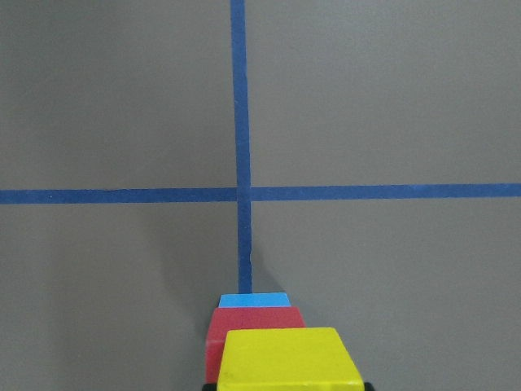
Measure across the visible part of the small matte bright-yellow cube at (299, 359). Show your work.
Real size ≈ 5.1 cm
Edge pixels: (222, 359), (351, 359)
Apparent size = 351 - 222 = 129 px
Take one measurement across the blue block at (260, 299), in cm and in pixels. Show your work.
Real size ≈ 4.8 cm
Edge pixels: (220, 300), (288, 299)
Apparent size = √((288 - 220)² + (300 - 299)²) = 68 px
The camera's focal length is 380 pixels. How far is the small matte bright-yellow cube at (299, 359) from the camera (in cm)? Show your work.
Distance from the camera = focal length · real size / apparent size = 380 · 5.1 / 129 = 15.0 cm
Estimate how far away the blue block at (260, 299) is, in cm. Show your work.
Distance from the camera = focal length · real size / apparent size = 380 · 4.8 / 68 = 26.8 cm
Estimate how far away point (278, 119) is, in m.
0.269
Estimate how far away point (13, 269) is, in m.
0.270
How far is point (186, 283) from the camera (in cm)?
27.5
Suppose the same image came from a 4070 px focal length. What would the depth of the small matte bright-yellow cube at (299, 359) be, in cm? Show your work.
Distance from the camera = focal length · real size / apparent size = 4070 · 5.1 / 129 = 160.9 cm
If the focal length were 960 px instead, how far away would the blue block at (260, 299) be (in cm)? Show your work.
Distance from the camera = focal length · real size / apparent size = 960 · 4.8 / 68 = 67.8 cm
